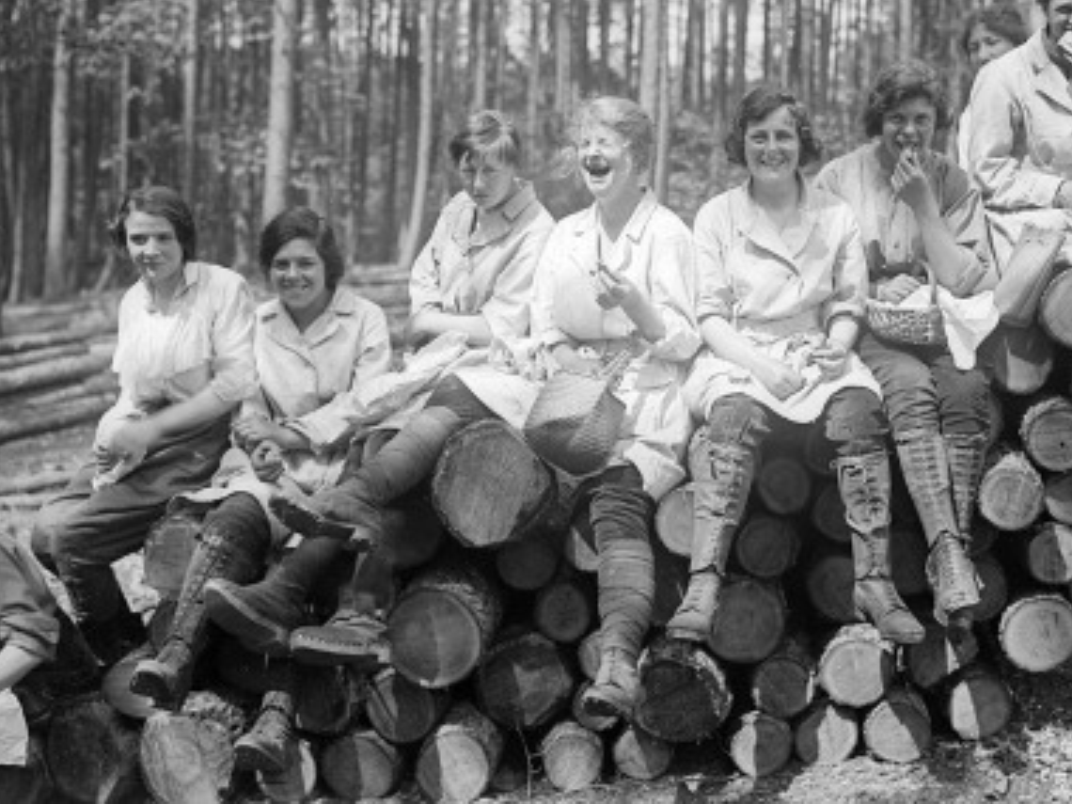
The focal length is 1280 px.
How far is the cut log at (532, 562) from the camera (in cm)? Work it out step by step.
Edge pixels: (493, 560), (562, 560)
Actual size ≈ 24.1 cm
Size in pixels = 562 - 493 = 69 px
Depth = focal length × actual size / size in pixels = 1280 × 24.1 / 69 = 447.1 cm
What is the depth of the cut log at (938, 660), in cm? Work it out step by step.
Edge pixels: (906, 651), (978, 651)
Actual size ≈ 25.1 cm
Size in pixels = 978 - 906 = 72 px
Depth = focal length × actual size / size in pixels = 1280 × 25.1 / 72 = 446.2 cm
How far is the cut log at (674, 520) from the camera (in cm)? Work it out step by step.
Edge pixels: (687, 482), (687, 558)
Actual size ≈ 25.5 cm
Size in pixels = 558 - 482 = 76 px
Depth = focal length × actual size / size in pixels = 1280 × 25.5 / 76 = 429.5 cm
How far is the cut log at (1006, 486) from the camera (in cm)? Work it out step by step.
Edge pixels: (1011, 450), (1011, 531)
Actual size ≈ 27.6 cm
Size in pixels = 531 - 450 = 81 px
Depth = focal length × actual size / size in pixels = 1280 × 27.6 / 81 = 436.1 cm
